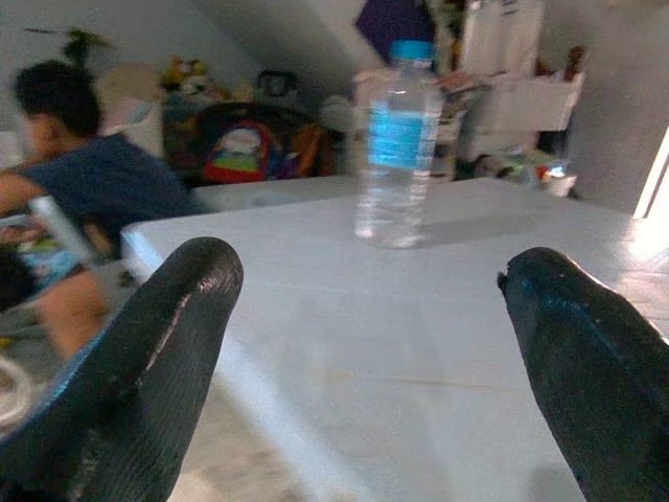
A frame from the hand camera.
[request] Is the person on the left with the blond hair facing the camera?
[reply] No, the hair is dark and they're facing away.
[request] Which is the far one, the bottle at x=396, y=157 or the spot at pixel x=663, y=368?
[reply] Looks like the bottle at x=396, y=157.
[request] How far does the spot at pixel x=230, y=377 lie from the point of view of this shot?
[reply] 25.9cm from the camera.
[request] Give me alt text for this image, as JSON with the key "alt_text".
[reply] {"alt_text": "View between two dark gripper fingers of a pale tabletop in a cluttered room, with a person seated off to the left"}
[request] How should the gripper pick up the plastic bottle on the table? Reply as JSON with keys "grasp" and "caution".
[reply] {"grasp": "close the fingers around the sides of the body and lift straight up", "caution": "use light force, since thin plastic can crumple"}
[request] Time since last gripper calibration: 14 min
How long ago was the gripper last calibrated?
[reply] 14 min
